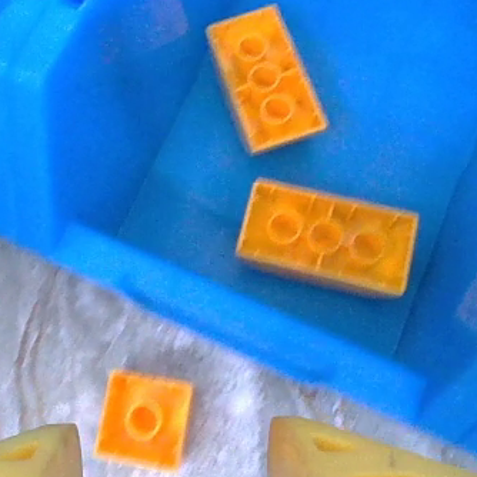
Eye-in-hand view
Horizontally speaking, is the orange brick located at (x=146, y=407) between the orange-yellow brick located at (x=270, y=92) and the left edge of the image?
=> yes
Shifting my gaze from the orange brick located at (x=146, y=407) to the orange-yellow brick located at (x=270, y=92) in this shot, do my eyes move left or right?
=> right
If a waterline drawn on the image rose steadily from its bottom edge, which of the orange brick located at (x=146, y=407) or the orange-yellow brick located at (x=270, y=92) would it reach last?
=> the orange-yellow brick
